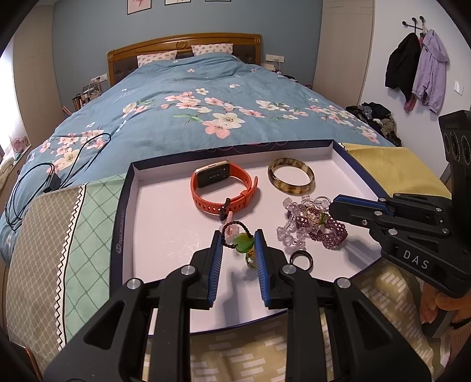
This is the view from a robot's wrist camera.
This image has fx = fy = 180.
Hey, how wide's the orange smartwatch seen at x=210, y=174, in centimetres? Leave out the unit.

7

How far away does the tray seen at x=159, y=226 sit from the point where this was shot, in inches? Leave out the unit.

7

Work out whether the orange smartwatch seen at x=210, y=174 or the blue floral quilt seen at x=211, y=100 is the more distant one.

blue floral quilt

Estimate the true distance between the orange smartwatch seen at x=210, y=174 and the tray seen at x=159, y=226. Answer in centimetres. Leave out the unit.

8

